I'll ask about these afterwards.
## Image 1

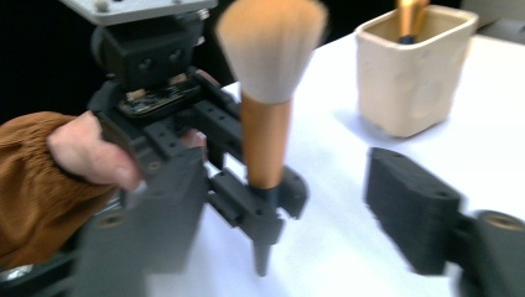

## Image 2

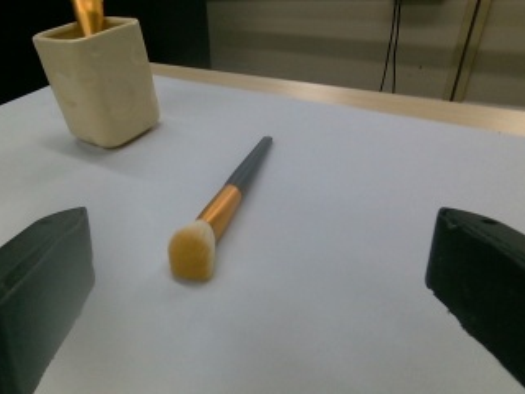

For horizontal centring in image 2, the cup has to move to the right.
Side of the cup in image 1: right.
